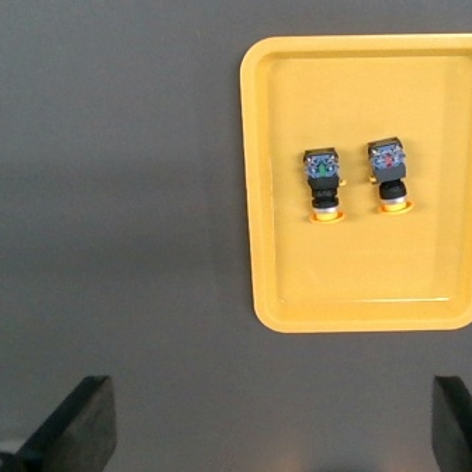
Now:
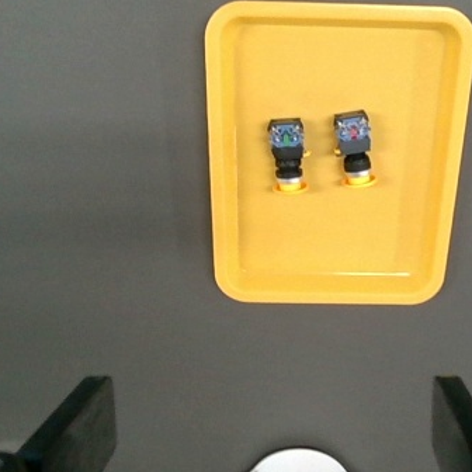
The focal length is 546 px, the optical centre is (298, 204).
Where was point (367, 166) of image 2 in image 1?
[403, 192]
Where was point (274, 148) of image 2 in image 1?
[310, 178]
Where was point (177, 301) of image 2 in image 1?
[217, 334]
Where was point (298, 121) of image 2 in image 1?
[333, 151]
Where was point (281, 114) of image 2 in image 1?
[316, 145]
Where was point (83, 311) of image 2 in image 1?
[124, 347]
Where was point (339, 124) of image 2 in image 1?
[373, 152]
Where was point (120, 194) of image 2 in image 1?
[158, 230]
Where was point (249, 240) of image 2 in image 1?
[287, 271]
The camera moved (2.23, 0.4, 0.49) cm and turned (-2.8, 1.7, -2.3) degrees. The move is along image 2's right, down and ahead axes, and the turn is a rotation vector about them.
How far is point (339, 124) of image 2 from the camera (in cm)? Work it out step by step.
Match in image 1: (373, 152)
Lens distortion: small
Corrected for the turn = (373, 152) rotated by (2.8, -1.7, 2.3) degrees = (360, 128)
Disparity in x = 360 - 339 = 21 px
Pixels from centre = 360 - 298 = 62 px
Depth = (focal length × move right - pixels from centre × move ahead) / disparity = (546 × 2.23 - 62 × 0.49) / 21 = (1217.58 - 30.38) / 21 = 1187.2 / 21 = 56.5 cm
